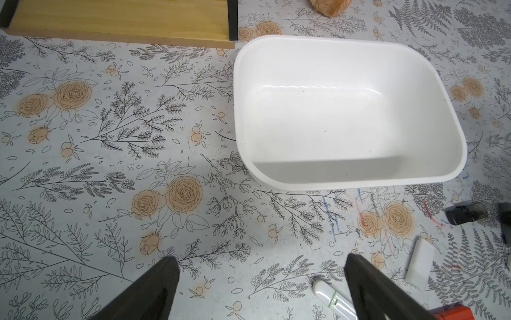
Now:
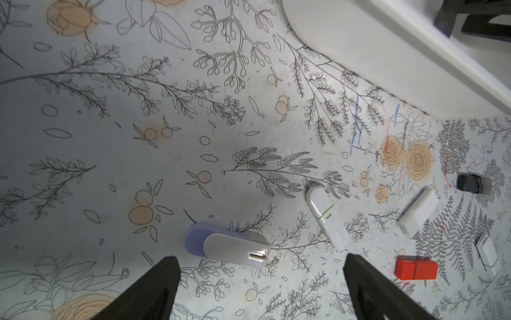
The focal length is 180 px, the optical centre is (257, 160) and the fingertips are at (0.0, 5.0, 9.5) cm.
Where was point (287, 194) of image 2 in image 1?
[298, 294]
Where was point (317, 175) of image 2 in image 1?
[316, 270]
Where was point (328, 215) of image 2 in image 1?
[335, 301]
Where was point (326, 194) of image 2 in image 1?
[328, 283]
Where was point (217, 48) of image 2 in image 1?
[223, 217]
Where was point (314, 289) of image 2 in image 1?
out of view
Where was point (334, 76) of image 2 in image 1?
[300, 194]
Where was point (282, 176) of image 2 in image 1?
[290, 282]
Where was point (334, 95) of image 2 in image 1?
[305, 206]
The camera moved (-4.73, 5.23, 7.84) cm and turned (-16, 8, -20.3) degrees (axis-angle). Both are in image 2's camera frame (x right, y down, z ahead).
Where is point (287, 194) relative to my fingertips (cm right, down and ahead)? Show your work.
Same point in image 1: (298, 294)
Lens distortion: small
Corrected for the turn = (298, 294) rotated by (16, -8, 20.3) degrees = (235, 229)
Disparity in x = 235 - 287 = -52 px
Pixels from centre = 235 - 257 = -22 px
Depth = (focal length * move right - pixels from centre * move ahead) / disparity = (180 * (-4.73) - (-22) * 7.84) / (-52) = (-851.4 - (-172.48)) / (-52) = -678.92 / (-52) = 13.1 cm
Right of the camera: about 2.2 cm
Down from the camera: about 2.3 cm
Offset = (right, down, depth) - fingertips = (2.2, 2.3, 13.1) - (0.0, 5.0, 9.5) = (2.2, -2.7, 3.6) cm
Would the fingertips close on that exact spot? no
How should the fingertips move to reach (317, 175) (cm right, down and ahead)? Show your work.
Same point in image 1: (316, 270)
Lens distortion: small
Corrected for the turn = (316, 270) rotated by (16, -8, 20.3) degrees = (257, 216)
Disparity in x = 257 - 317 = -60 px
Pixels from centre = 257 - 257 = 0 px
Depth = (focal length * move right - pixels from centre * move ahead) / disparity = (180 * (-4.73) - 0 * 7.84) / (-60) = (-851.4 - 0) / (-60) = -851.4 / (-60) = 14.2 cm
Right of the camera = (x - centre x) * depth / focal length = (317 - 257) * 14.2 / 180 = 4.7 cm
Down from the camera = (y - centre y) * depth / focal length = (175 - 160) * 14.2 / 180 = 1.2 cm
Offset = (right, down, depth) - fingertips = (4.7, 1.2, 14.2) - (0.0, 5.0, 9.5) = (4.7, -3.8, 4.7) cm
Would the fingertips close on that exact spot? no
